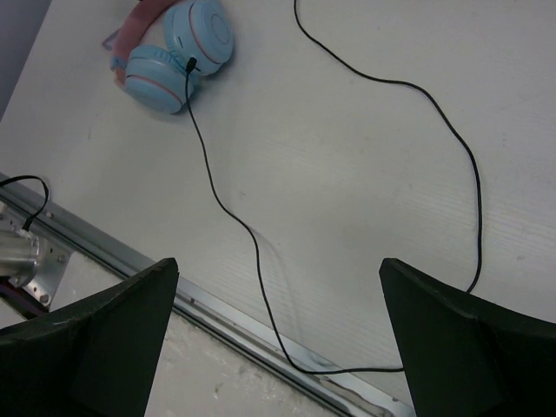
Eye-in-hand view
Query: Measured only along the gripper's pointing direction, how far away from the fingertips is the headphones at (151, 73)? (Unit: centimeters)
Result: Estimated 29 cm.
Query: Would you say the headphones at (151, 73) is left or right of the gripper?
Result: For the headphones at (151, 73), it's left.
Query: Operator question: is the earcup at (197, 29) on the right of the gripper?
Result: No.
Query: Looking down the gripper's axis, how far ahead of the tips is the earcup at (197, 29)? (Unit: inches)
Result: 12 in in the pointing direction.
